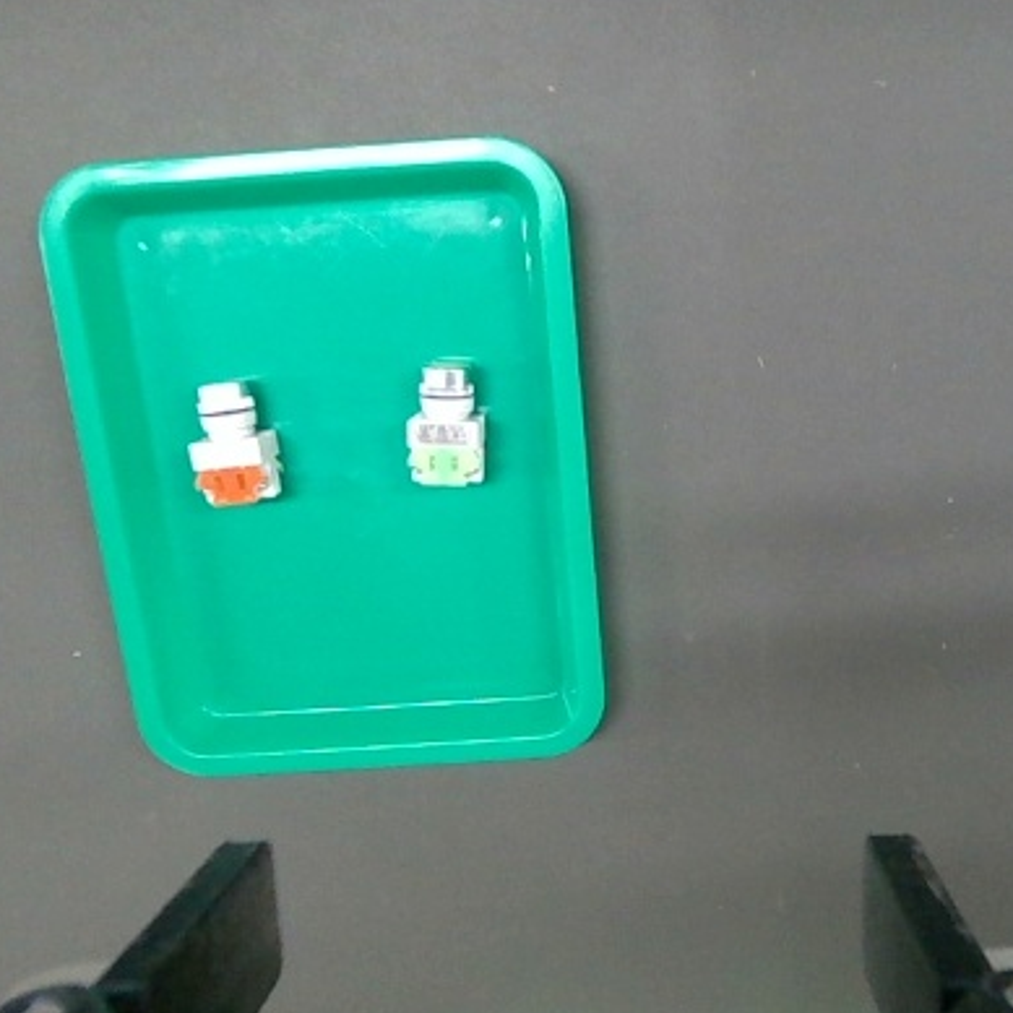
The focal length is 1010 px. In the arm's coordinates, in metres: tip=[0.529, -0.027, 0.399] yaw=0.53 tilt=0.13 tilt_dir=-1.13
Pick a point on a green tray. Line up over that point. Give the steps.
Green tray: pixel (360, 618)
Spot straight below the gripper: (627, 479)
Gap right in the picture ≈ -0.156 m
Gap up in the picture ≈ -0.078 m
Picture right, in the arm's axes = (cos(yaw), sin(yaw)) = (cos(0.53), sin(0.53)) = (0.863, 0.506)
Picture up, in the arm's axes = (-sin(yaw), cos(yaw)) = (-0.506, 0.863)
Move = gap right × picture right + gap up × picture up = -0.156 × (0.863, 0.506) + (-0.078) × (-0.506, 0.863) = (-0.095, -0.146) m
Goal = tip + move = (0.529, -0.027) + (-0.095, -0.146) = (0.434, -0.173) m
Distance to move = √((-0.095)² + (-0.146)²) = 0.174 m
Lined up before the move (within 0.02 m)? 0.174 ≥ 0.02, so no
